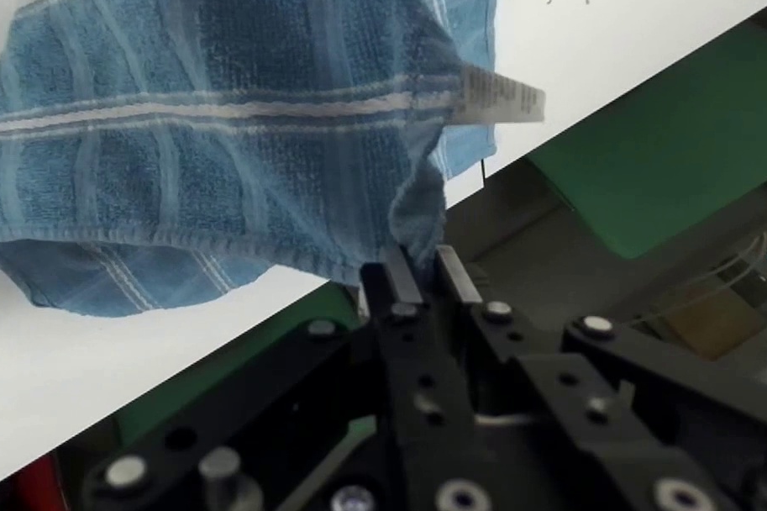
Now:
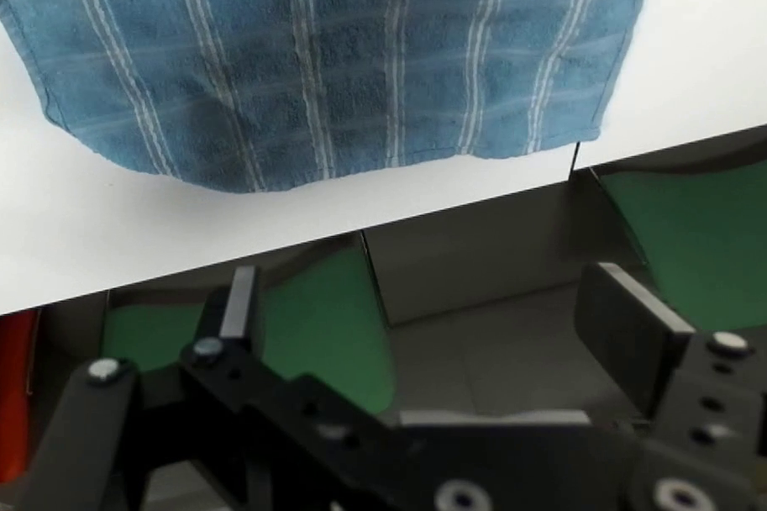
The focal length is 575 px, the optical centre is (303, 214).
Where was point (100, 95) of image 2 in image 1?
[75, 270]
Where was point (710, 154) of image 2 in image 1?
hidden
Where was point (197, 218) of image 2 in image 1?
[184, 326]
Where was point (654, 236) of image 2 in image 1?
[575, 185]
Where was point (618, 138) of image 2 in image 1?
[513, 144]
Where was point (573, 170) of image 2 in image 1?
[485, 178]
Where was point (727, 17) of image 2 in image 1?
[564, 36]
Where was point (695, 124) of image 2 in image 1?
[570, 114]
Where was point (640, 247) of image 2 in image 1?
[566, 198]
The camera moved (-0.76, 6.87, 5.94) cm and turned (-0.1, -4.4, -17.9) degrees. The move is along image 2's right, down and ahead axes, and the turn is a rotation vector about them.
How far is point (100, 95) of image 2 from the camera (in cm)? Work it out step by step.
Match in image 1: (75, 270)
Lens distortion: small
Without the rotation = (75, 270) rotated by (0.1, 4.4, 17.9) degrees = (118, 203)
Shift in y = 203 - 95 = 108 px
Pixels from centre = 203 - 214 = -11 px
Depth = (focal length × move down - pixels from centre × move ahead) / shift = (575 × 6.87 - (-11) × 5.94) / 108 = (3950.25 - (-65.34)) / 108 = 4015.59 / 108 = 37.2 cm
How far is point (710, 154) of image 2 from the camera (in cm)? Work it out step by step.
Match in image 1: hidden, so can't triangulate
Estimated depth ≈ 89.8 cm
